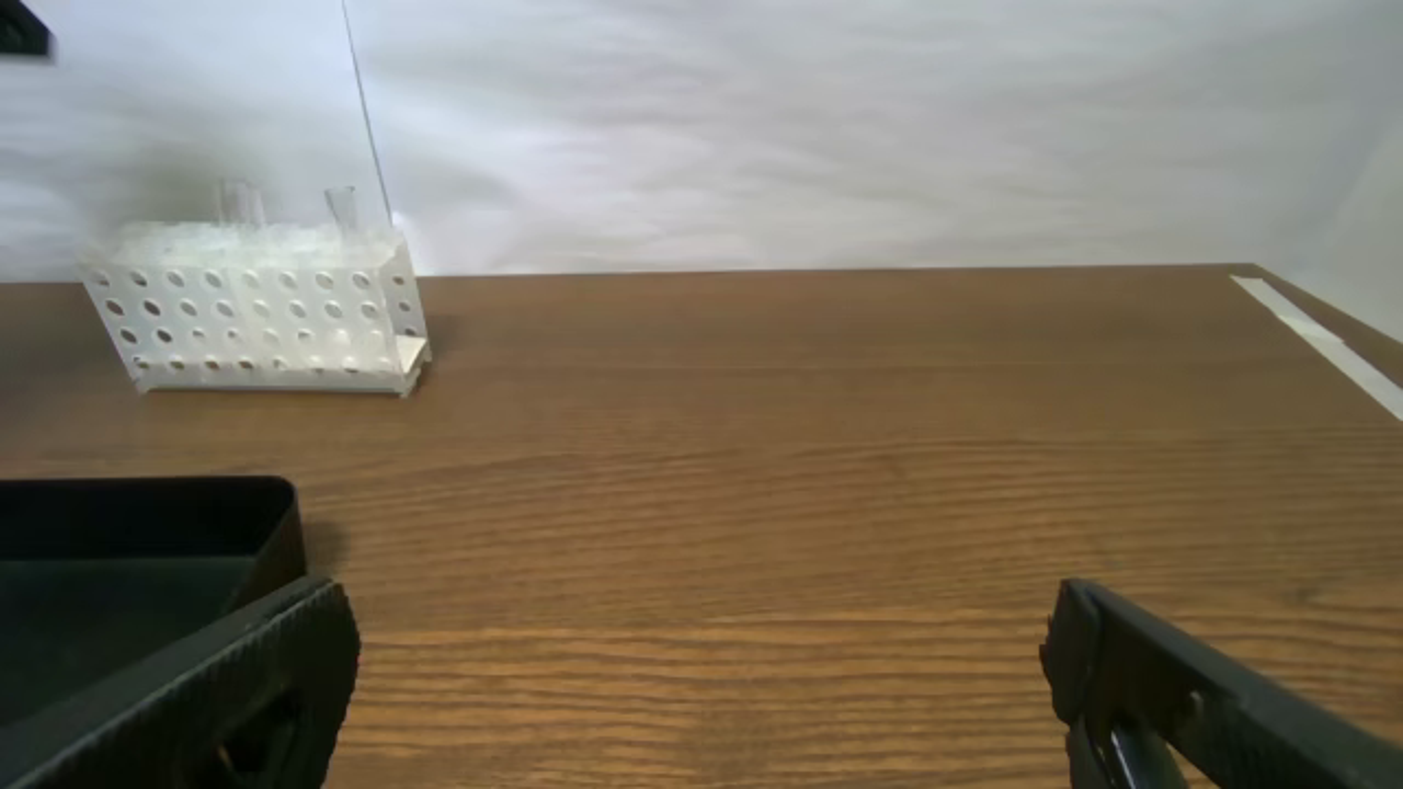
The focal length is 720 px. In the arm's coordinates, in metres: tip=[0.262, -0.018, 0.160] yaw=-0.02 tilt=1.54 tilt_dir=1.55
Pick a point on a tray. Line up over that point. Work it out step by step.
Tray: pixel (154, 516)
Where the gripper would land: below the image
Gap right in the image ~ -0.254 m
Gap up in the image ~ 0.182 m
Image right, in the arm's axes = (cos(yaw), sin(yaw)) = (cos(-0.02), sin(-0.02)) = (1.000, -0.020)
Image up, in the arm's axes = (-sin(yaw), cos(yaw)) = (0.020, 1.000)
Move = gap right * image right + gap up * image up = -0.254 * (1.000, -0.020) + 0.182 * (0.020, 1.000) = (-0.250, 0.187) m
Target = tip + move = (0.262, -0.018) + (-0.250, 0.187) = (0.012, 0.169) m
Distance to move = sqrt((-0.250)**2 + 0.187**2) = 0.312 m
Already lined up (within 0.02 m)? 0.312 >= 0.02, so no
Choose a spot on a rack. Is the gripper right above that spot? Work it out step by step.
Rack: pixel (266, 310)
Where the gripper would land: below the image
Gap right in the image ~ -0.270 m
Gap up in the image ~ 0.329 m
Image right, in the arm's axes = (cos(yaw), sin(yaw)) = (cos(-0.02), sin(-0.02)) = (1.000, -0.020)
Image up, in the arm's axes = (-sin(yaw), cos(yaw)) = (0.020, 1.000)
Move = gap right * image right + gap up * image up = -0.270 * (1.000, -0.020) + 0.329 * (0.020, 1.000) = (-0.263, 0.334) m
Target = tip + move = (0.262, -0.018) + (-0.263, 0.334) = (-0.001, 0.316) m
Distance to move = sqrt((-0.263)**2 + 0.334**2) = 0.425 m
Lined up (within 0.02 m)? 0.425 >= 0.02, so no
